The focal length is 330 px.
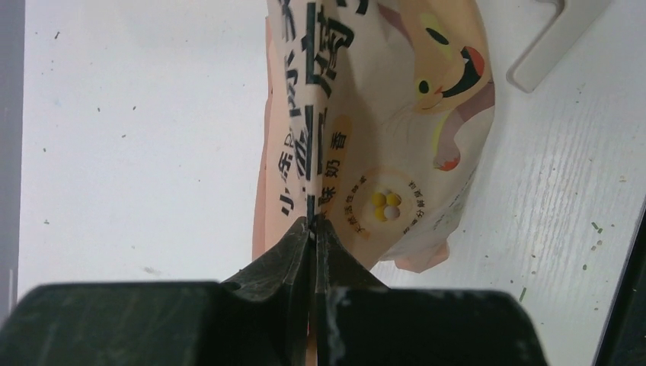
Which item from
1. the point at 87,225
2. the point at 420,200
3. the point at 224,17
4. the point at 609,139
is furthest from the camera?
the point at 87,225

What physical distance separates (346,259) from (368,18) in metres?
0.09

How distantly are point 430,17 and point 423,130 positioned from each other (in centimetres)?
5.0

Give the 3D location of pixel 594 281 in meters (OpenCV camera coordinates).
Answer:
(0.187, 0.066, 0.229)

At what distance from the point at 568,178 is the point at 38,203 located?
62.9cm

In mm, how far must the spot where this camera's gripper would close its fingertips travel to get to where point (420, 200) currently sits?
54

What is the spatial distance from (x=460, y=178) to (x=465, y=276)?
4.79 inches

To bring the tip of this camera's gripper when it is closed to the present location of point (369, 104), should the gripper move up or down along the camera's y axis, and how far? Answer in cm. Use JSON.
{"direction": "up", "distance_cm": 5.1}

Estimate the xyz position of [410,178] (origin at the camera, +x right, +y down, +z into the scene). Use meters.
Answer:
(0.040, -0.004, 0.161)

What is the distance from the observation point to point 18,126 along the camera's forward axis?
18.47 inches

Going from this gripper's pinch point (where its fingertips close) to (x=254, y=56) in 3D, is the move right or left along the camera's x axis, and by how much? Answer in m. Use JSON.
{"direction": "left", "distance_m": 0.066}

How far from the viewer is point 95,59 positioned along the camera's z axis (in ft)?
1.31

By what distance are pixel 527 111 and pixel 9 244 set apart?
0.70 meters

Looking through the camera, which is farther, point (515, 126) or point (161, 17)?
point (161, 17)

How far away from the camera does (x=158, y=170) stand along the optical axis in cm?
37.4

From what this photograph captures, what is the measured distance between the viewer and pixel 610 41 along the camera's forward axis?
21.5 centimetres

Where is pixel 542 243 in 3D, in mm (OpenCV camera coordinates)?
(157, 41, 239)

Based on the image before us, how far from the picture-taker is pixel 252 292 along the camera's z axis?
7.0cm

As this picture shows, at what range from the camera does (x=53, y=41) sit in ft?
1.39

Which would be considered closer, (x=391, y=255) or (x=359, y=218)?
(x=359, y=218)

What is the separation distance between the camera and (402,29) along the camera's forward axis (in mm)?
135

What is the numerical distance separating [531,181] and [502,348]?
248 millimetres

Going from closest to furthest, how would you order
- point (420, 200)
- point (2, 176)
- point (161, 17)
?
1. point (420, 200)
2. point (161, 17)
3. point (2, 176)

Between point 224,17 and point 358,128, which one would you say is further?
point 224,17

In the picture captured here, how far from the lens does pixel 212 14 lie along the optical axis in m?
0.33

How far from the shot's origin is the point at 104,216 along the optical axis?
415 mm

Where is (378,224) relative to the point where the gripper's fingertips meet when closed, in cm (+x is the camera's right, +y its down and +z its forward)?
(2.9, 0.2, 1.0)
